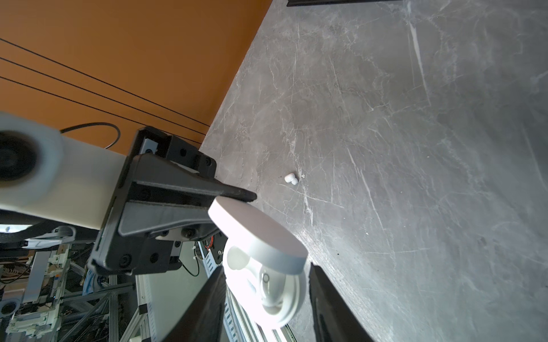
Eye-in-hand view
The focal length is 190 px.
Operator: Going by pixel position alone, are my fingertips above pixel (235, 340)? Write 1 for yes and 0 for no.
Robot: 1
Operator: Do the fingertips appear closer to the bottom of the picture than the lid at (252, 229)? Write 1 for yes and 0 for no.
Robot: 1
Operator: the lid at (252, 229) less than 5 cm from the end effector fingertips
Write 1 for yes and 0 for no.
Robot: 1
